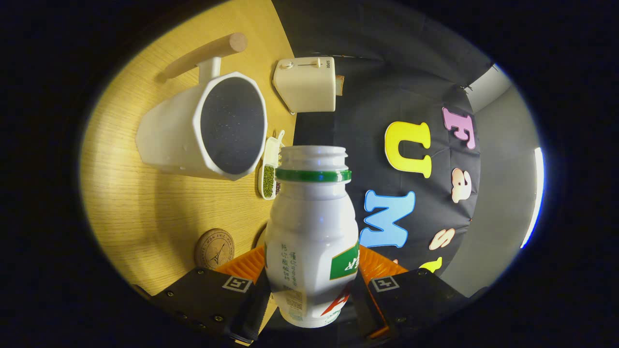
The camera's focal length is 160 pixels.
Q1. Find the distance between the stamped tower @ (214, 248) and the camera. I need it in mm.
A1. 201

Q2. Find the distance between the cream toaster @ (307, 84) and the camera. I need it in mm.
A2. 382

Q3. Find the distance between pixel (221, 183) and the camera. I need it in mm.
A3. 247

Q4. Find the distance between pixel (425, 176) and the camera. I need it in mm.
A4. 721

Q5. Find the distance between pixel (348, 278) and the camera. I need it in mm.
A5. 77

